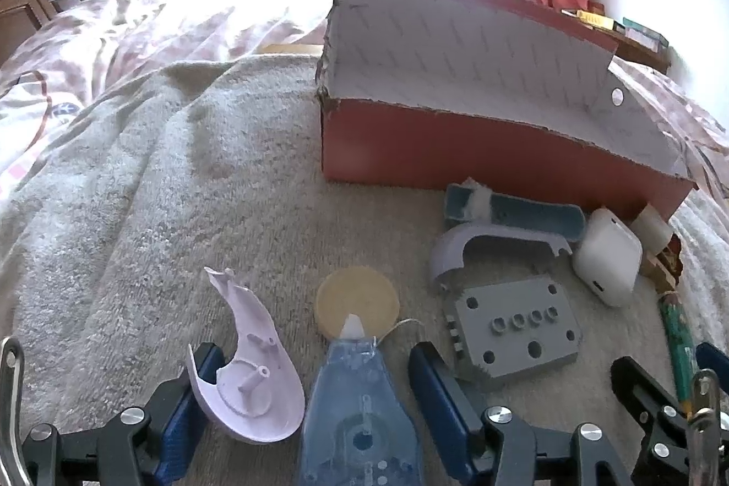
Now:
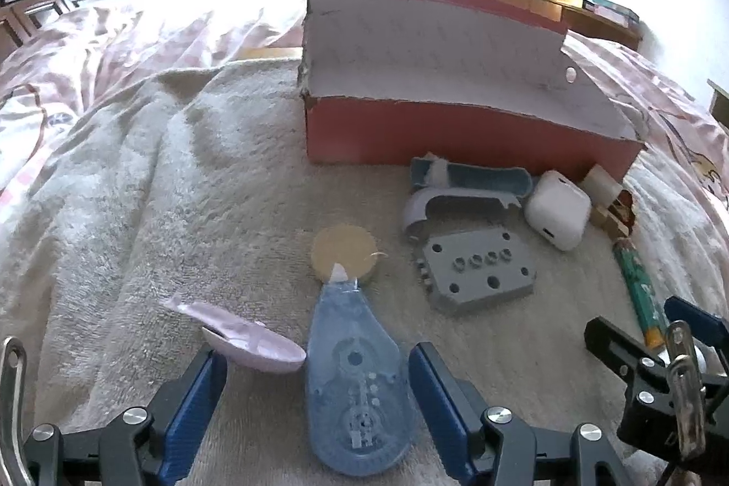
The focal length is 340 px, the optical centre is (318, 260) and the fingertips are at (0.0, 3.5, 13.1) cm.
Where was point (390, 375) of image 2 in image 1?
[403, 462]
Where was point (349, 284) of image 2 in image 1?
[365, 343]
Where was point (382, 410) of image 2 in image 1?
out of view
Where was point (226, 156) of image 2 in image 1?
[225, 164]
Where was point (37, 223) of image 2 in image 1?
[12, 227]
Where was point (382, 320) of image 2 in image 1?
[399, 392]
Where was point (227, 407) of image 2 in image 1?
[196, 477]
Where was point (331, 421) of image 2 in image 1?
out of view
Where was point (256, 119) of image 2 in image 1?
[266, 122]
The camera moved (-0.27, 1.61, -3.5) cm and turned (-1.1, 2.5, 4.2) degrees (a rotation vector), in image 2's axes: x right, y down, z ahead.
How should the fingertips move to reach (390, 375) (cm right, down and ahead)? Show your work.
In image 1: (403, 462)
Lens distortion: too large to triangulate
Depth ≈ 12.0 cm
Right of the camera ≈ 2.7 cm
Down from the camera ≈ 4.3 cm
From the fingertips = (right, down, depth) − fingertips = (2.7, 4.3, 12.0) − (0.0, 3.5, 13.1) = (2.7, 0.8, -1.1) cm
If I closed now, would that point be between the fingertips? maybe
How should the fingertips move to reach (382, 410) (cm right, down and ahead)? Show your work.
In image 1: out of view, so can't triangulate
Depth ≈ 11.4 cm
Right of the camera ≈ 2.3 cm
Down from the camera ≈ 5.5 cm
From the fingertips = (right, down, depth) − fingertips = (2.3, 5.5, 11.4) − (0.0, 3.5, 13.1) = (2.3, 2.0, -1.7) cm
If I closed now, would that point be between the fingertips? maybe
